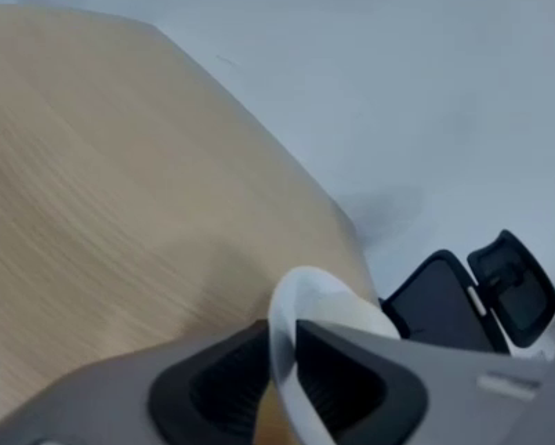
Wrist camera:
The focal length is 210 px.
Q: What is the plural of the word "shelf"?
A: Shelves
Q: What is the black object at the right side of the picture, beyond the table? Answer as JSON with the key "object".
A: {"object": "chair"}
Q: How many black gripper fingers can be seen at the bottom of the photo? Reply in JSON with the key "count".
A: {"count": 2}
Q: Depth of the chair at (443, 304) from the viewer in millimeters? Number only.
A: 563
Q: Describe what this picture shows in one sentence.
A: A gripper holds a thin, curved white object near the edge of a light wooden table, with a black chair on the pale floor beyond it.
